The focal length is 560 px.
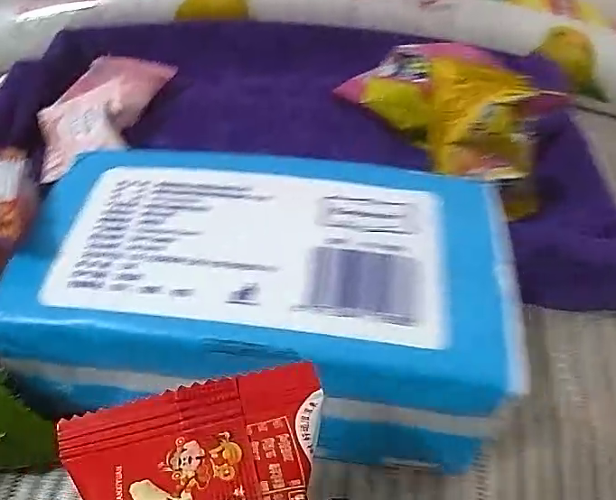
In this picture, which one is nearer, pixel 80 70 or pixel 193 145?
pixel 193 145

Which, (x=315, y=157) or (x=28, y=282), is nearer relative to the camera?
(x=28, y=282)

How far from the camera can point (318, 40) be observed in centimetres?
36.5

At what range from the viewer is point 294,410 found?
0.11 meters

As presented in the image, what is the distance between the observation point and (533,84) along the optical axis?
33.2cm

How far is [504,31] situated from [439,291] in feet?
0.93

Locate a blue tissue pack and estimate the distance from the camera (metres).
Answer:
(265,297), 0.148 metres

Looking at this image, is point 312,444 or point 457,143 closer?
point 312,444

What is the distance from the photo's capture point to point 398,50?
0.28m

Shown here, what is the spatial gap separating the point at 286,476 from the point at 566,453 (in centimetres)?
13.6

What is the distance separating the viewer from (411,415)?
5.83 inches

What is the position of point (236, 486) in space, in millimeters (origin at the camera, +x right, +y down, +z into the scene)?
(-12, 43, 93)

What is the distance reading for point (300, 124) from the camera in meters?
0.32

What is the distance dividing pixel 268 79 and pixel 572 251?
0.750 feet

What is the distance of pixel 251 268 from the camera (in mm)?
155

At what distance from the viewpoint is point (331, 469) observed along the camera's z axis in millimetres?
172

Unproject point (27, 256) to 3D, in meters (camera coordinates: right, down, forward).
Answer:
(-0.086, -0.001, 0.158)
